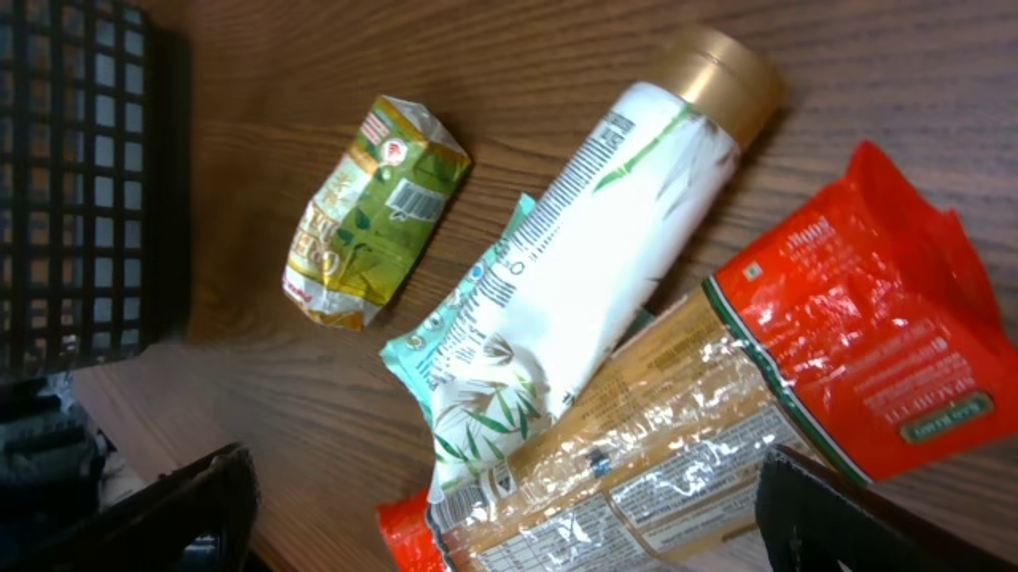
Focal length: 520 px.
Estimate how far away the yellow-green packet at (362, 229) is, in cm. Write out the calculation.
Physical size ≈ 13.4 cm
Opposite edges: (312, 318), (429, 114)
Apparent size = √((429 - 312)² + (318 - 114)²) = 235 px
Depth = focal length × physical size / apparent size = 520 × 13.4 / 235 = 29.7 cm
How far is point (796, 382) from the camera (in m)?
0.166
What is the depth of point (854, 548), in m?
0.069
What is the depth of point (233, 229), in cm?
47.1
